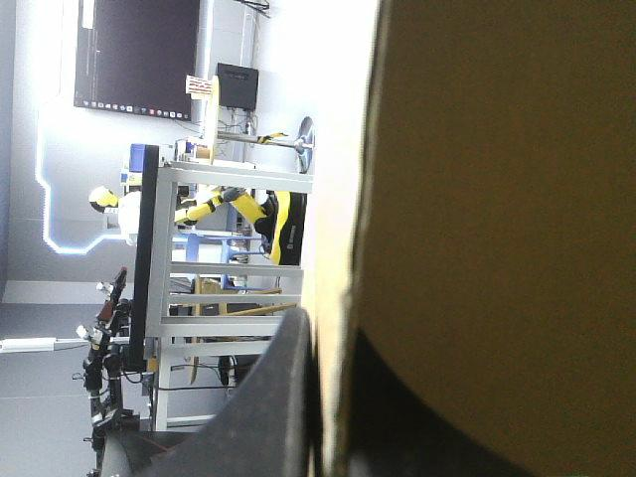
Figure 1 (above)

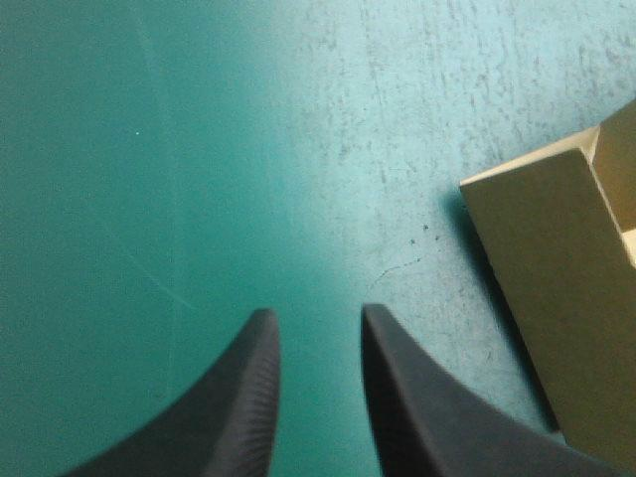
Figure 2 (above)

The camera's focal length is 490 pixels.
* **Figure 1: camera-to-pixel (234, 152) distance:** 523 cm
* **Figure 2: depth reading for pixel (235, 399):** 8 cm
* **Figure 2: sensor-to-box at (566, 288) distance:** 28 cm
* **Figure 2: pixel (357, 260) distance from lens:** 34 cm
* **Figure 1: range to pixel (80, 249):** 522 cm
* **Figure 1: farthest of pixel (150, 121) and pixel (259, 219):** pixel (150, 121)
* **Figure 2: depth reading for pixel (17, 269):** 35 cm
